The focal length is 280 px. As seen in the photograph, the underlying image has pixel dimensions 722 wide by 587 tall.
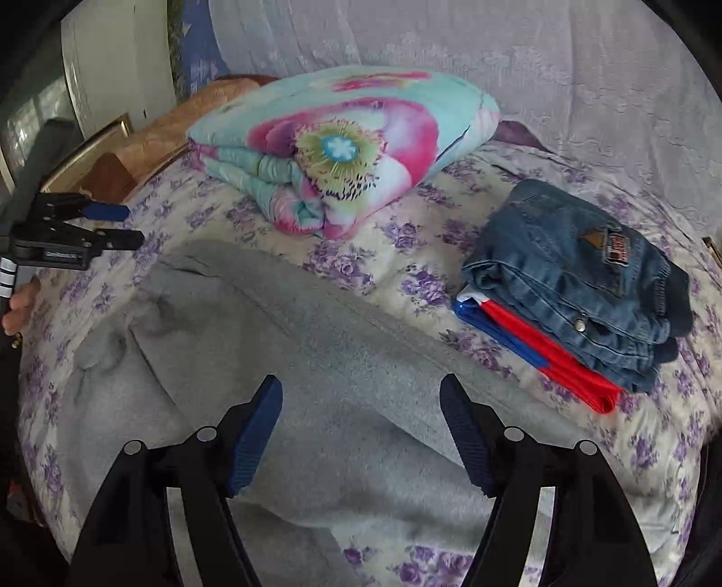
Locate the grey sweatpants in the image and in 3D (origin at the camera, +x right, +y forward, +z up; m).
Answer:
(316, 343), at (-0.037, 0.216, -0.028)

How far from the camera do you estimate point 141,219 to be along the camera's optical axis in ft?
1.110

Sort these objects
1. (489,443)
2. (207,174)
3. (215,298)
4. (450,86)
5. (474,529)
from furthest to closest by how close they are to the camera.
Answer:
1. (207,174)
2. (450,86)
3. (215,298)
4. (474,529)
5. (489,443)

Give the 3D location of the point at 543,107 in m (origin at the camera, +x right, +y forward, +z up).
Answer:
(0.324, 0.318, 0.359)

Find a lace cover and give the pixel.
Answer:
(497, 68)

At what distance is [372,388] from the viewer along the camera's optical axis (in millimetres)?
203

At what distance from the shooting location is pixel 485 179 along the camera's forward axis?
1.212 feet

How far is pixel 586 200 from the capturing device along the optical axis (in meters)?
0.307

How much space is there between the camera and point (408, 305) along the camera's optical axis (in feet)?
0.856

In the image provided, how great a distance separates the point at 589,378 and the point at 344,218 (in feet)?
0.944

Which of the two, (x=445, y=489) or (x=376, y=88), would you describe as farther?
(x=376, y=88)

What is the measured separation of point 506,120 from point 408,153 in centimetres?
32.0

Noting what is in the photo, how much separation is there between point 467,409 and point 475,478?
0.081 feet

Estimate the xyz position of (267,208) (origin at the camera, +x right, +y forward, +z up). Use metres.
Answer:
(-0.110, 0.294, 0.115)

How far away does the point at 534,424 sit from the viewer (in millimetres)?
187

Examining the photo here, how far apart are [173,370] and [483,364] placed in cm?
27.0

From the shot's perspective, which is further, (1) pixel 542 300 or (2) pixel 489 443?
(1) pixel 542 300

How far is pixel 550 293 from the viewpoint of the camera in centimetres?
18.4

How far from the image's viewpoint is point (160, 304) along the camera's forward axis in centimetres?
22.4
